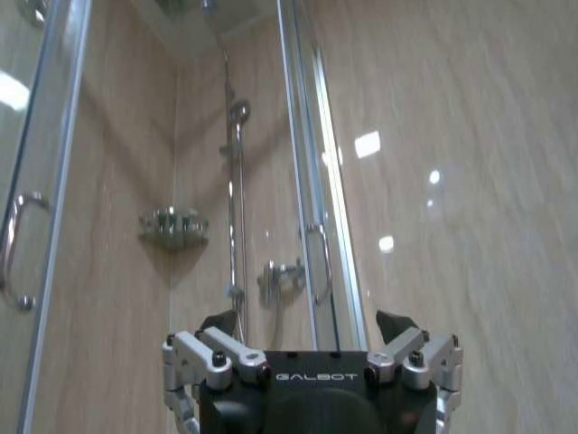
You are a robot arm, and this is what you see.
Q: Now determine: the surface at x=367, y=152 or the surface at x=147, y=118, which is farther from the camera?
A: The surface at x=147, y=118
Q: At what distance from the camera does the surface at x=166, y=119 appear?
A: Roughly 1.60 m
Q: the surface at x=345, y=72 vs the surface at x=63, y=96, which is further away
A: The surface at x=345, y=72
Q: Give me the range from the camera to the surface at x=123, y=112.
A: Roughly 1.31 m
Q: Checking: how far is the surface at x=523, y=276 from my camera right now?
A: Roughly 0.94 m
